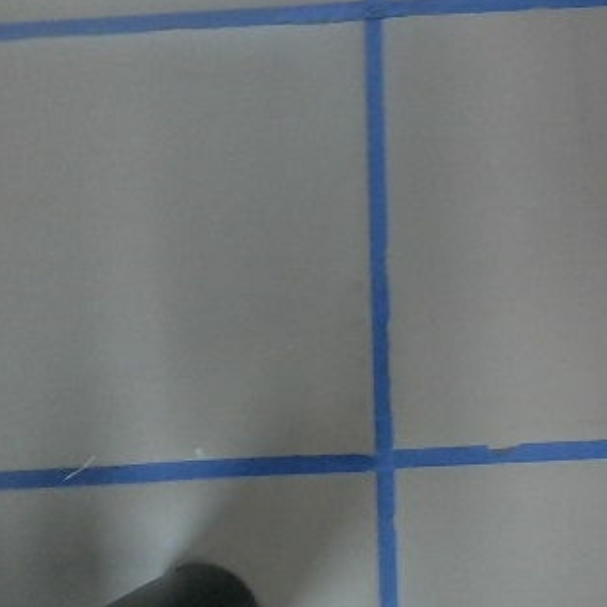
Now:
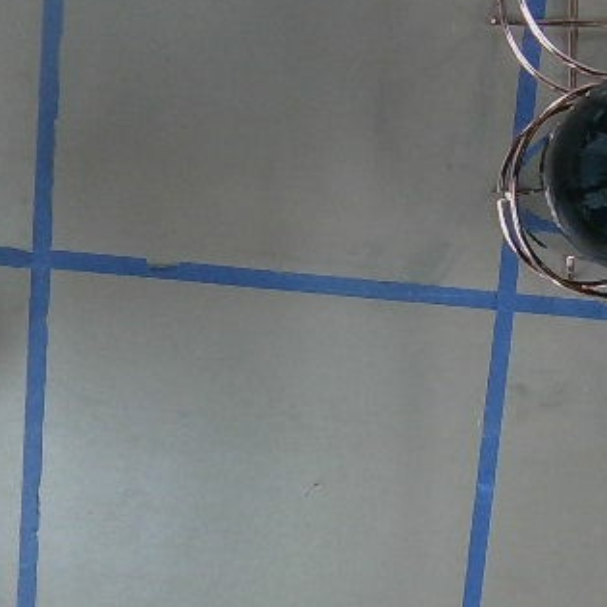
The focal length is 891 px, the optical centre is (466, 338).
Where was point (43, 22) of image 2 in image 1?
[367, 234]
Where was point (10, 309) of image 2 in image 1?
[358, 515]
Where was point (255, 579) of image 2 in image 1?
out of view
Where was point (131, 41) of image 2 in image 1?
[452, 239]
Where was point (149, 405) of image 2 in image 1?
[504, 596]
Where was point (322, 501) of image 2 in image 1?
out of view
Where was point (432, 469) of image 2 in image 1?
out of view
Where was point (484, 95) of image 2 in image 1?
out of view
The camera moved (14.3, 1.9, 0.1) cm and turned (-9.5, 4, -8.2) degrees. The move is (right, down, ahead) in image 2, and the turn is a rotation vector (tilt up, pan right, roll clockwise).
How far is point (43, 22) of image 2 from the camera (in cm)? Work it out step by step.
In image 1: (367, 234)
Lens distortion: small
With the camera's turn undone = (367, 234) rotated by (9.5, -4, 8.2) degrees = (326, 60)
Parallax in x = 326 − 43 = 283 px
Pixels from centre = 326 − 466 = -140 px
Depth = (focal length × move right − pixels from centre × move ahead) / parallax = (891 × 14.3 − (-140) × 0.1) / 283 = (12741.3 − (-14)) / 283 = 12755.3 / 283 = 45.1 cm
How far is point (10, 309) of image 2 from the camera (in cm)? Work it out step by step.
In image 1: (358, 515)
Lens distortion: small
With the camera's turn undone = (358, 515) rotated by (9.5, -4, 8.2) degrees = (283, 345)
Parallax in x = 283 − 10 = 273 px
Pixels from centre = 283 − 466 = -183 px
Depth = (focal length × move right − pixels from centre × move ahead) / parallax = (891 × 14.3 − (-183) × 0.1) / 273 = (12741.3 − (-18.3)) / 273 = 12759.6 / 273 = 46.7 cm
